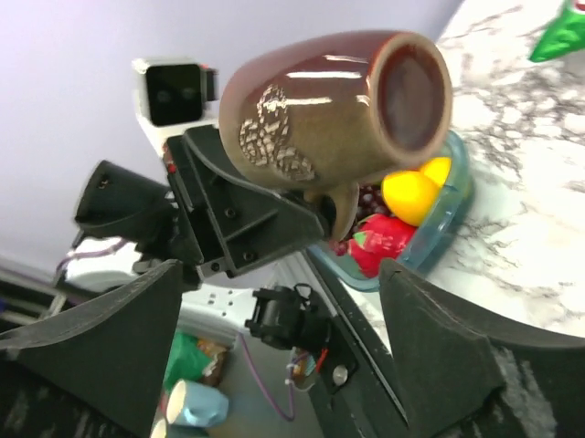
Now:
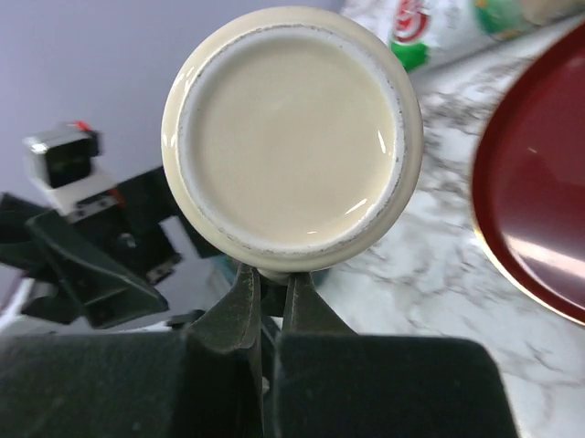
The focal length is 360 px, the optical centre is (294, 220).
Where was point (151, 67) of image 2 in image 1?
[265, 28]
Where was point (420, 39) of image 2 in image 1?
out of view
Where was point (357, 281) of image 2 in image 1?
[474, 283]
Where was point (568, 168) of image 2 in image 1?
out of view
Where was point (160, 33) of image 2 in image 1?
out of view
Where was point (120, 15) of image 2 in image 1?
out of view
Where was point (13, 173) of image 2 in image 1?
[122, 122]
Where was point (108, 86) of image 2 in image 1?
[221, 44]
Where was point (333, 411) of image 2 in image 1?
on the gripper
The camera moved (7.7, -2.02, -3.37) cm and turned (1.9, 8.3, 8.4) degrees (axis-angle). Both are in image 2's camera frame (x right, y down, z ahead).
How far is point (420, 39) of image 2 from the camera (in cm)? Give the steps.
In image 1: out of view, so can't triangulate
Estimated depth ≈ 44.2 cm
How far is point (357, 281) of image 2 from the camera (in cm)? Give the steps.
In image 1: (474, 283)
Lens distortion: small
Corrected for the turn = (474, 283) rotated by (-1.9, -8.3, -8.4) degrees = (421, 269)
Disparity in x = 421 − 357 = 64 px
Pixels from centre = 421 − 294 = 127 px
Depth = (focal length × move right − pixels from centre × move ahead) ÷ disparity = (360 × 7.7 − 127 × (-3.37)) ÷ 64 = (2772 − (-427.99)) ÷ 64 = 3199.99 ÷ 64 = 50.0 cm
